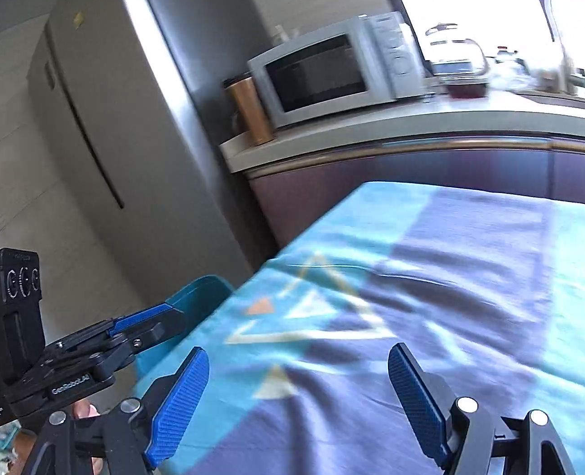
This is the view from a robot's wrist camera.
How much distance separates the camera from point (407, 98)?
63.1 centimeters
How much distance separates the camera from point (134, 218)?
90.7 centimeters
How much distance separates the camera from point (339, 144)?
56.4 centimeters
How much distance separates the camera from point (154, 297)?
126.4 centimeters
